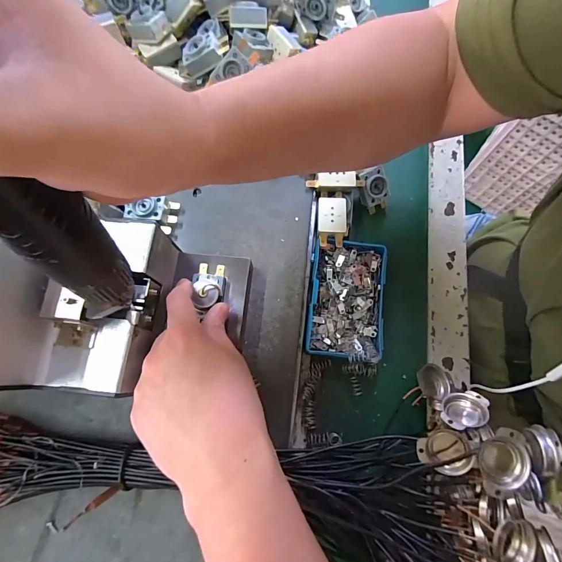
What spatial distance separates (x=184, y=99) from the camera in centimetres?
13.5

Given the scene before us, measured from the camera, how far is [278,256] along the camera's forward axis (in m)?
0.334

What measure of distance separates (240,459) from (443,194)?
1.122ft

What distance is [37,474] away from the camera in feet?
0.826

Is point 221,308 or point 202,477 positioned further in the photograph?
point 221,308

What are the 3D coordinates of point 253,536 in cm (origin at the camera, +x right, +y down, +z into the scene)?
(-1.3, 12.0, 16.1)

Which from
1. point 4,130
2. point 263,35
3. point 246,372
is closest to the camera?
point 4,130

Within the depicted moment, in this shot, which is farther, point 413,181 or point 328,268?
point 413,181

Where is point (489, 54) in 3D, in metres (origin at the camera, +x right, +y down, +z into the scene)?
(0.127, -0.137, 0.208)

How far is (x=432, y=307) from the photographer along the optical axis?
0.347 m

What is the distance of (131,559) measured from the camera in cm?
26.9

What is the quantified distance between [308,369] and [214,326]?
0.361 feet

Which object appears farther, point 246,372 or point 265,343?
point 265,343

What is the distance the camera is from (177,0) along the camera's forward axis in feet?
1.129

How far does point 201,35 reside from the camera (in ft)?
1.121

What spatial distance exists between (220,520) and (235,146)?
7.02 inches

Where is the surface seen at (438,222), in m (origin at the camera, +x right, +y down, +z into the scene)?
(0.171, -0.064, 0.372)

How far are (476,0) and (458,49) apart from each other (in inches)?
1.12

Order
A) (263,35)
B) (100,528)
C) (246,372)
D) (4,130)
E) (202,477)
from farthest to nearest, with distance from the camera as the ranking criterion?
(263,35) > (100,528) > (246,372) > (202,477) > (4,130)

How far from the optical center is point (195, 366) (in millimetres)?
210

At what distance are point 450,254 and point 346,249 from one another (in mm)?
113

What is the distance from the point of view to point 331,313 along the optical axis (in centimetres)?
34.1

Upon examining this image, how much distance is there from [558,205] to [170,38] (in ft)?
1.304
